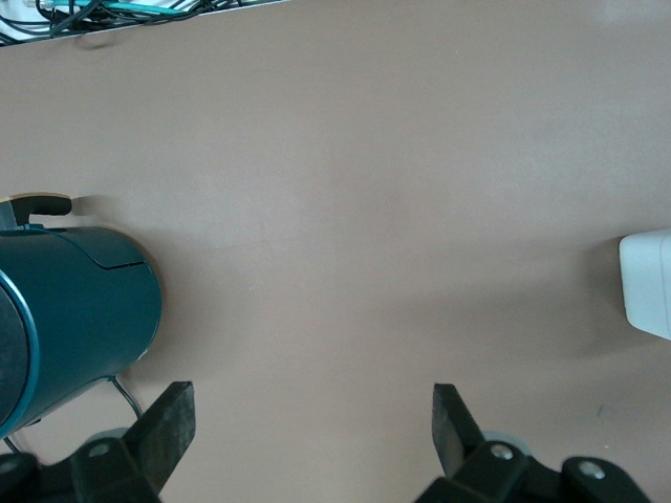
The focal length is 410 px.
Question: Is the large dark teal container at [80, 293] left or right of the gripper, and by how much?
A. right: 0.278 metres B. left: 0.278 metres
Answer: B

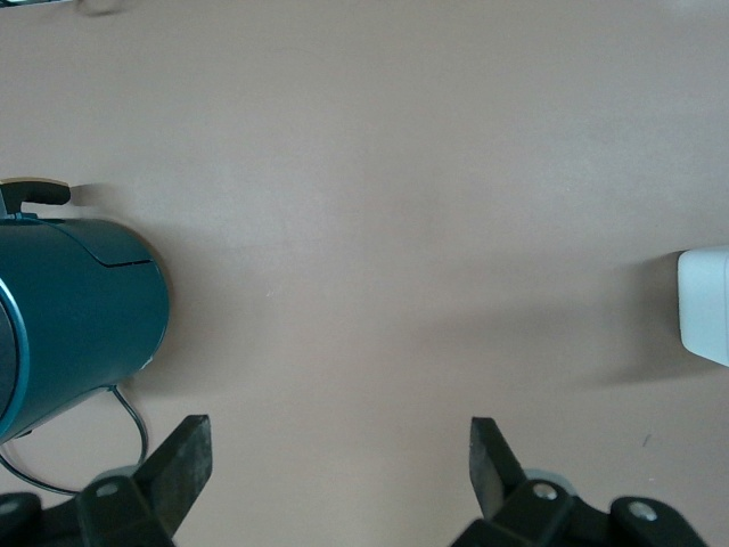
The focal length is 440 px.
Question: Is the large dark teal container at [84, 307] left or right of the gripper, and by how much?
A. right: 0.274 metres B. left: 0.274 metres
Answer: B

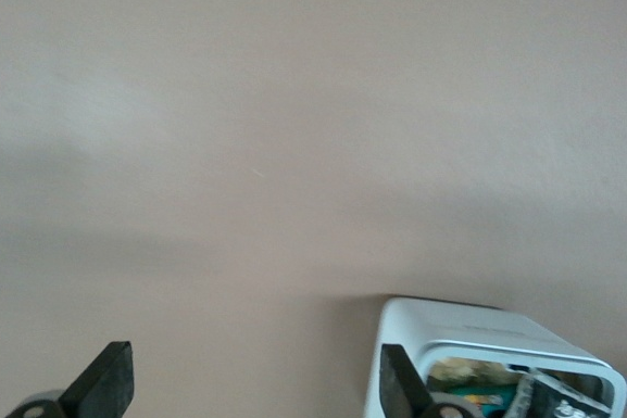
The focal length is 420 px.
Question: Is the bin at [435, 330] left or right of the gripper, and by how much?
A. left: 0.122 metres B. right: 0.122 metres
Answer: B

